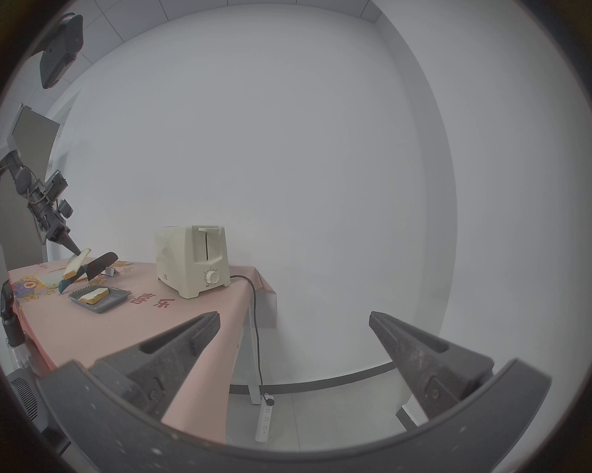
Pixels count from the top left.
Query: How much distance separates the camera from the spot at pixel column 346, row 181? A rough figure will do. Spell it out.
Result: six hundred sixty-seven millimetres
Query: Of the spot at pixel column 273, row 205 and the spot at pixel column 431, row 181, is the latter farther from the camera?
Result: yes
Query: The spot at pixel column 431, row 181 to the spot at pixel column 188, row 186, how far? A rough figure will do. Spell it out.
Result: one thousand two hundred fifty-six millimetres
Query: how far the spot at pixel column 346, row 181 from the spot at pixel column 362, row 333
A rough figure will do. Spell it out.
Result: seven hundred fifty-four millimetres
